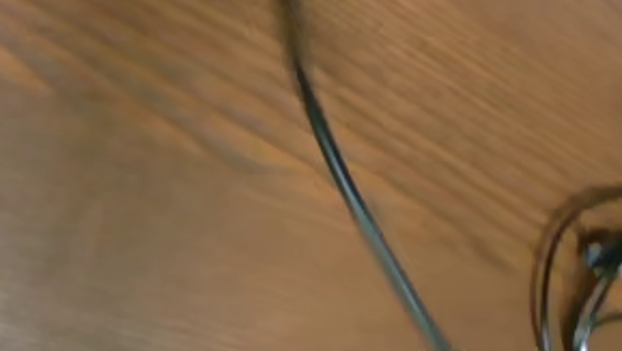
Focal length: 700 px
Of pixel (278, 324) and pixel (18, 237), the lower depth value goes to pixel (18, 237).
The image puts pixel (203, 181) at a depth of 0.348 m.
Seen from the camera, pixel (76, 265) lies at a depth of 0.327 m.
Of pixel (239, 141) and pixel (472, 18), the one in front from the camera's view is pixel (239, 141).
